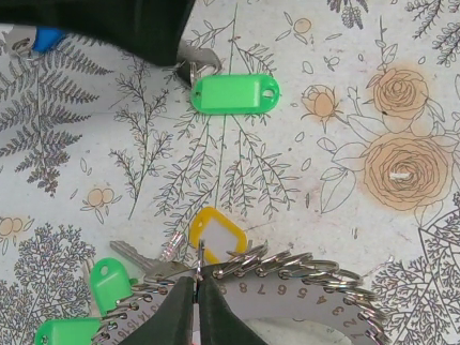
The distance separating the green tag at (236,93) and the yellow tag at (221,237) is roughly 78 mm.
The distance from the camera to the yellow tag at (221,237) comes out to 209 mm.
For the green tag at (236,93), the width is 21 mm.
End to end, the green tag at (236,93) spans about 47 mm.
